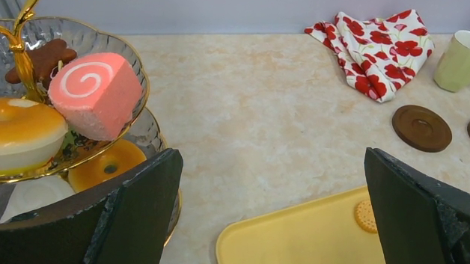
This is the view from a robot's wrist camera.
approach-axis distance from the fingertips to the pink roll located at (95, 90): 7 centimetres
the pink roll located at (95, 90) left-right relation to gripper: left
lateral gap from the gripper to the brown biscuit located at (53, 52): left by 17 centimetres
